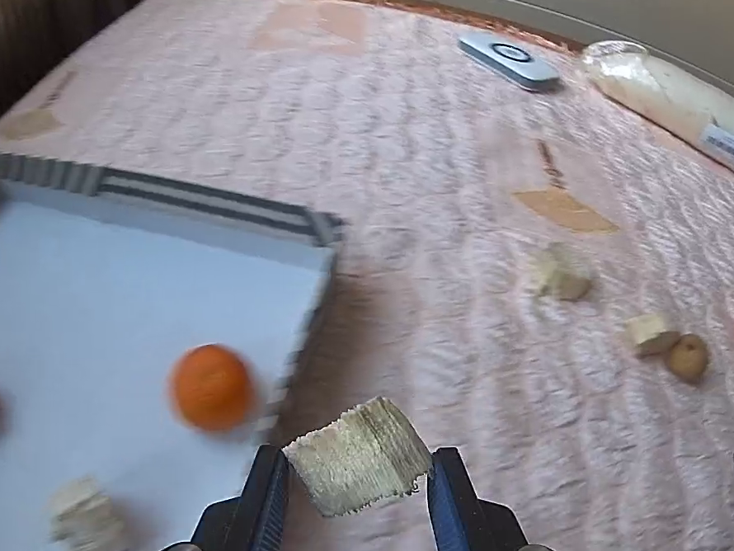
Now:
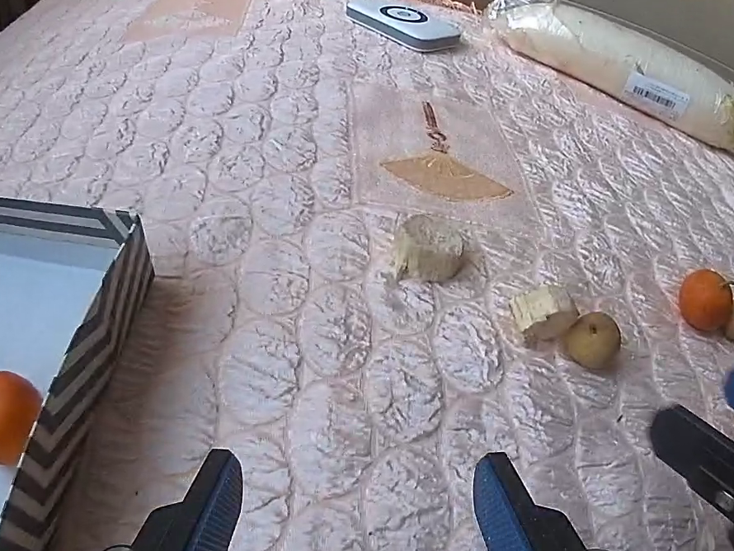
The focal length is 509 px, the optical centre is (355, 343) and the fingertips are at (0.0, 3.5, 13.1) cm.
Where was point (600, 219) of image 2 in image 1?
[685, 256]
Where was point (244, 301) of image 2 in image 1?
[421, 303]
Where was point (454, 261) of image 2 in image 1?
[584, 284]
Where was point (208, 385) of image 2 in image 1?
[397, 372]
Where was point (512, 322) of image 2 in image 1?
[627, 338]
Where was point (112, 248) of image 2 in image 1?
[309, 244]
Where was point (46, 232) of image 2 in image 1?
[235, 221]
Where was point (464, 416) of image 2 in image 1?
[597, 410]
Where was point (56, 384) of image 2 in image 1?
[297, 359]
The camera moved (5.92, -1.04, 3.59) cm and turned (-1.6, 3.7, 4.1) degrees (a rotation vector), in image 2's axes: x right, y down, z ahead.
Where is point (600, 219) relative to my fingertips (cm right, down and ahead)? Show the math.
In image 1: (685, 256)
Lens distortion: too large to triangulate
Estimated depth ≈ 27.5 cm
Right of the camera ≈ 14.8 cm
Down from the camera ≈ -7.4 cm
From the fingertips = (right, down, depth) - fingertips = (14.8, -7.4, 27.5) - (0.0, 3.5, 13.1) = (14.8, -10.9, 14.4) cm
Between the fingers? no
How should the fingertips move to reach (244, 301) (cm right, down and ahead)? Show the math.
In image 1: (421, 303)
Lens distortion: small
Without the rotation = (421, 303) rotated by (1.6, -3.7, -4.1) degrees = (384, 286)
Disparity in x = 384 - 244 = 140 px
Pixels from centre = 384 - 355 = 29 px
Depth = (focal length * move right - pixels from centre * move ahead) / disparity = (509 * 5.92 - 29 * 3.59) / 140 = (3013.28 - 104.11) / 140 = 2909.17 / 140 = 20.8 cm
Right of the camera = (x - centre x) * depth / focal length = (244 - 355) * 20.8 / 509 = -4.5 cm
Down from the camera = (y - centre y) * depth / focal length = (301 - 343) * 20.8 / 509 = -1.7 cm
From the fingertips = (right, down, depth) - fingertips = (-4.5, -1.7, 20.8) - (0.0, 3.5, 13.1) = (-4.5, -5.2, 7.7) cm
Between the fingers? no
